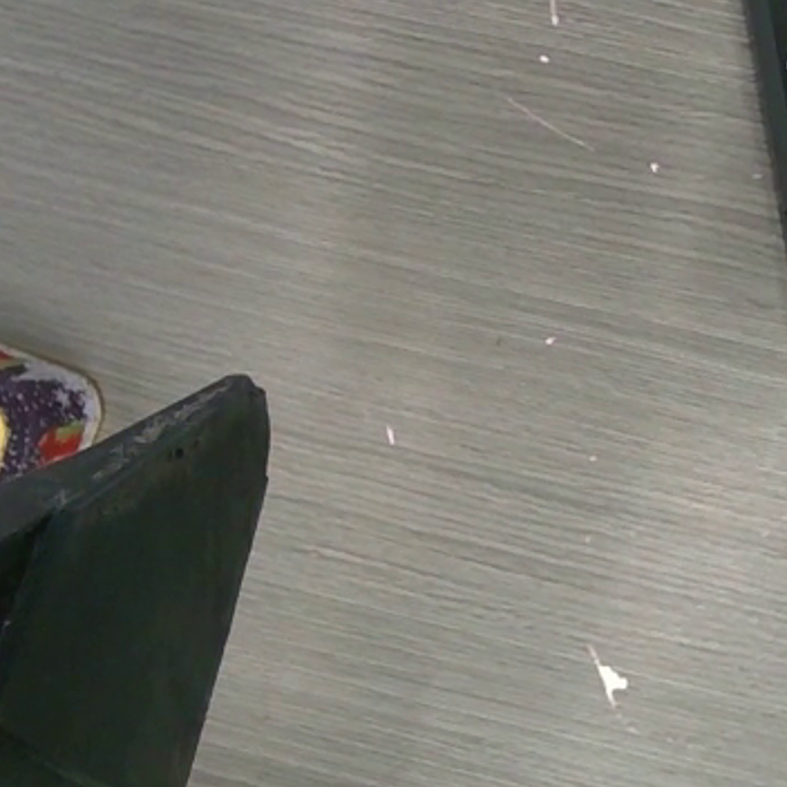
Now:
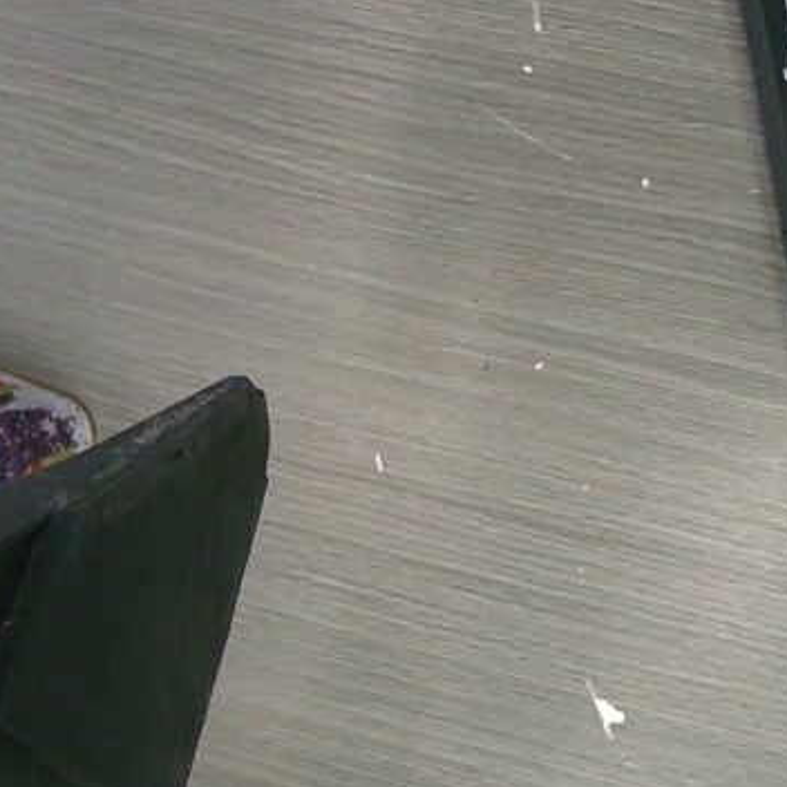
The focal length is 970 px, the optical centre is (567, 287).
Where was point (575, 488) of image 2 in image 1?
[583, 459]
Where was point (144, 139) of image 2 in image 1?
[165, 119]
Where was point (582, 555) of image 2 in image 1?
[589, 524]
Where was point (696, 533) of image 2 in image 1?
[699, 501]
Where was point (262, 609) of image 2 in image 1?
[269, 583]
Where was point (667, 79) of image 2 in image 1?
[676, 71]
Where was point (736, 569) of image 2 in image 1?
[736, 535]
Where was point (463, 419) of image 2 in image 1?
[475, 392]
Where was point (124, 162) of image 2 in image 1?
[144, 141]
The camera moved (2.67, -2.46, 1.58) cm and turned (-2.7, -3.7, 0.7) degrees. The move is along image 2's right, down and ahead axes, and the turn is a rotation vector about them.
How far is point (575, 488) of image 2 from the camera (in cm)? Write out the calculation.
In image 1: (583, 459)
Lens distortion: small
Without the rotation = (583, 459) rotated by (2.7, 3.7, -0.7) degrees = (647, 412)
Shift in y = 412 - 488 = -76 px
Pixels from centre = 412 - 287 = 125 px
Depth = (focal length * move down - pixels from centre * move ahead) / shift = (970 * (-2.46) - 125 * 1.58) / (-76) = (-2386.2 - 197.5) / (-76) = -2583.7 / (-76) = 34.0 cm
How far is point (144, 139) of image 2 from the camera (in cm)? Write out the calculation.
In image 1: (165, 119)
Lens distortion: small
Without the rotation = (165, 119) rotated by (2.7, 3.7, -0.7) degrees = (231, 81)
Shift in x = 231 - 144 = 87 px
Pixels from centre = 231 - 567 = -336 px
Depth = (focal length * move right - pixels from centre * move ahead) / shift = (970 * 2.67 - (-336) * 1.58) / 87 = (2589.9 - (-530.88)) / 87 = 3120.78 / 87 = 35.9 cm
